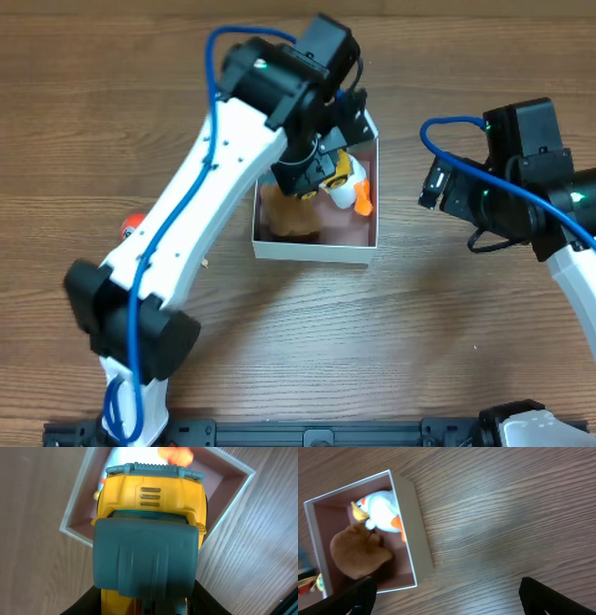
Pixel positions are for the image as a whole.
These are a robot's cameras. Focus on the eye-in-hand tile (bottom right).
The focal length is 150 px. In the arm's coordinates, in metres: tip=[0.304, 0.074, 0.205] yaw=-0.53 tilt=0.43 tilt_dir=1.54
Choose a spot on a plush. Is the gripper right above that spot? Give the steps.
Plush: at (358, 552)
Spot straight below the gripper: (468, 542)
Gap right in the picture ≈ -0.202 m
Gap up in the picture ≈ -0.020 m
Picture right, in the arm's axes = (cos(yaw), sin(yaw)) = (cos(-0.53), sin(-0.53)) = (0.863, -0.506)
Picture up, in the arm's axes = (-sin(yaw), cos(yaw)) = (0.506, 0.863)
Move = gap right * picture right + gap up * picture up = -0.202 * (0.863, -0.506) + (-0.020) * (0.506, 0.863) = (-0.184, 0.085) m
Target = tip + move = (0.304, 0.074) + (-0.184, 0.085) = (0.120, 0.159) m
Distance to move = sqrt((-0.184)^2 + 0.085^2) = 0.203 m
Lined up (within 0.02 m)? 0.203 >= 0.02, so no
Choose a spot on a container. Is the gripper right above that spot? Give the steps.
Container: at (416, 531)
Spot straight below the gripper: (468, 542)
Gap right in the picture ≈ -0.093 m
Gap up in the picture ≈ 0.022 m
Picture right, in the arm's axes = (cos(yaw), sin(yaw)) = (cos(-0.53), sin(-0.53)) = (0.863, -0.506)
Picture up, in the arm's axes = (-sin(yaw), cos(yaw)) = (0.506, 0.863)
Move = gap right * picture right + gap up * picture up = -0.093 * (0.863, -0.506) + 0.022 * (0.506, 0.863) = (-0.069, 0.066) m
Target = tip + move = (0.304, 0.074) + (-0.069, 0.066) = (0.235, 0.140) m
Distance to move = sqrt((-0.069)^2 + 0.066^2) = 0.095 m
Lined up (within 0.02 m)? 0.095 >= 0.02, so no
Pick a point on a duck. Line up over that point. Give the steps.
Duck: at (382, 510)
Spot straight below the gripper: (468, 542)
Gap right in the picture ≈ -0.146 m
Gap up in the picture ≈ 0.059 m
Picture right, in the arm's axes = (cos(yaw), sin(yaw)) = (cos(-0.53), sin(-0.53)) = (0.863, -0.506)
Picture up, in the arm's axes = (-sin(yaw), cos(yaw)) = (0.506, 0.863)
Move = gap right * picture right + gap up * picture up = -0.146 * (0.863, -0.506) + 0.059 * (0.506, 0.863) = (-0.096, 0.125) m
Target = tip + move = (0.304, 0.074) + (-0.096, 0.125) = (0.208, 0.199) m
Distance to move = sqrt((-0.096)^2 + 0.125^2) = 0.158 m
Lined up to begin with (within 0.02 m)? 0.158 >= 0.02, so no
